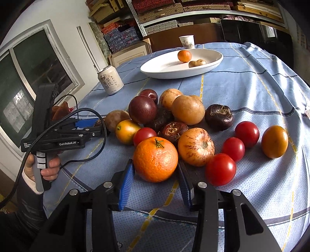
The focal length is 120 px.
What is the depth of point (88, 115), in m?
0.33
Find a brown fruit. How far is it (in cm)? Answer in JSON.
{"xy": [197, 63], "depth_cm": 23.0}
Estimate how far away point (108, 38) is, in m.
1.26
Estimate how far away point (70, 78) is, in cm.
109.1
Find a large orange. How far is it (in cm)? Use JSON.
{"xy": [155, 159], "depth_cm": 10.2}
